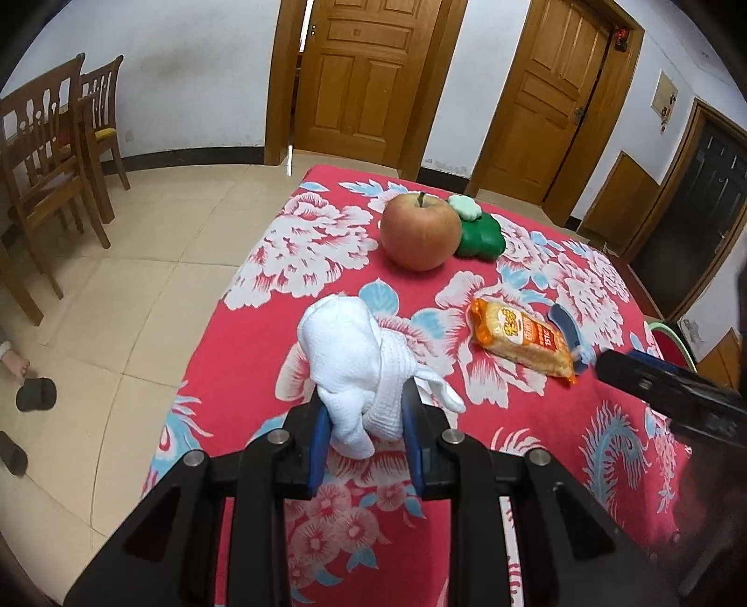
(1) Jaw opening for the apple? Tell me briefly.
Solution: Looks like 6.6 centimeters.
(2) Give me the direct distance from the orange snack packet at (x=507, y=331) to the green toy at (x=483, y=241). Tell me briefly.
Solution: Just about 12.0 centimeters.
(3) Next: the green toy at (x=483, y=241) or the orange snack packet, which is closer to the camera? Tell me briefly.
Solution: The orange snack packet.
